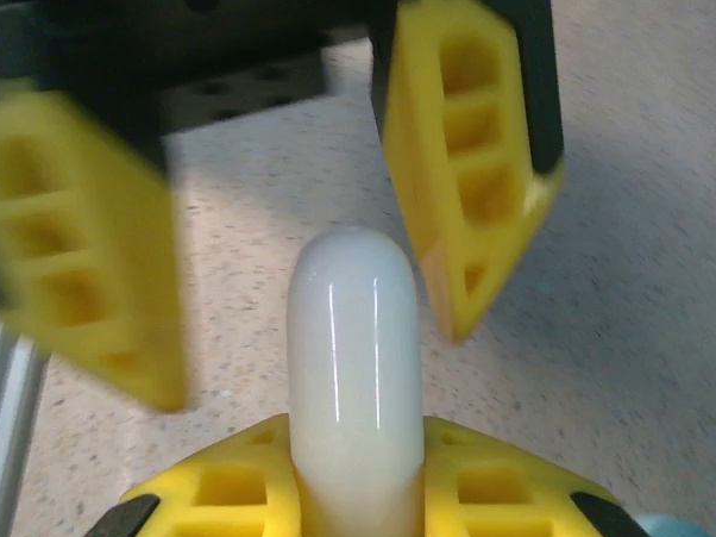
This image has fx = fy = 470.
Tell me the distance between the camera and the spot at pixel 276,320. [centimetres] 26.3 cm
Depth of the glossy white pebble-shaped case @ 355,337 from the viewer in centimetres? 6.7 cm
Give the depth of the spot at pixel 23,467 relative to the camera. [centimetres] 22.8 cm
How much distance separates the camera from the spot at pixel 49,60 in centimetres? 7.9 cm
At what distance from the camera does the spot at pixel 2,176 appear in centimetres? 7.9 cm
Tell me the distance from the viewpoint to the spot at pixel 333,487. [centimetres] 6.5 cm
